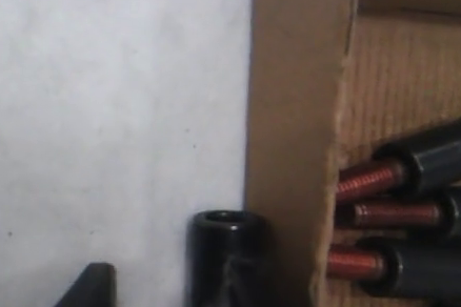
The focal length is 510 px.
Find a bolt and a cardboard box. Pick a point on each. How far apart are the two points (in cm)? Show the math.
Bolt: at (418, 163), depth ~ 14.5 cm
Cardboard box: at (380, 40), depth ~ 15.3 cm
Gap in the image plane ~ 3.7 cm
Depth gap = 15.3 - 14.5 = 0.8 cm
Straight-line distance = sqrt(gap in the image plane**2 + depth gap**2) = sqrt(3.7**2 + 0.8**2) = 3.8 cm
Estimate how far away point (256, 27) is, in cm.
13.2
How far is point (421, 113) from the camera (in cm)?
16.4
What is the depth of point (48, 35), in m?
0.117
